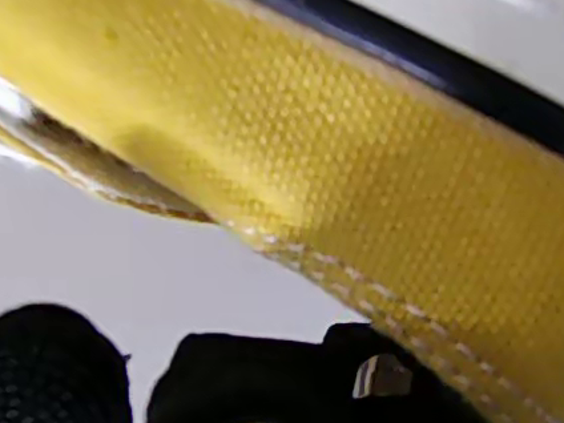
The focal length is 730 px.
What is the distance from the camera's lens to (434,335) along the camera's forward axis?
65mm

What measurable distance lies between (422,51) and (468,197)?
1.3 centimetres

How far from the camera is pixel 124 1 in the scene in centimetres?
6.7

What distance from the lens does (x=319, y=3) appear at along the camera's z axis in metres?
0.062

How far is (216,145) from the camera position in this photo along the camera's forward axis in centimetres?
6.6

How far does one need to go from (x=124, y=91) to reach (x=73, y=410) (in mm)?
43

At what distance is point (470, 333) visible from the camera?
0.211 ft

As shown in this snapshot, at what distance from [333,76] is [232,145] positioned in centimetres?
1.1

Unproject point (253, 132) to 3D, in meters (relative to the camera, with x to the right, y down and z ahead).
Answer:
(-0.002, -0.007, 0.065)

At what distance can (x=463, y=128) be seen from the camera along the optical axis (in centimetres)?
6.1

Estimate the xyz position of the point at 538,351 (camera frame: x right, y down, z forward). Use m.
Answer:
(0.023, 0.013, 0.063)

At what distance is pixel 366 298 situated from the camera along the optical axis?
66mm

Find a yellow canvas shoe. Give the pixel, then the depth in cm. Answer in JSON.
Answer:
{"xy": [385, 168], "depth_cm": 6.3}

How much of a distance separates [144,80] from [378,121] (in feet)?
0.071

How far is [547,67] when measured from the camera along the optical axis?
5.9 centimetres
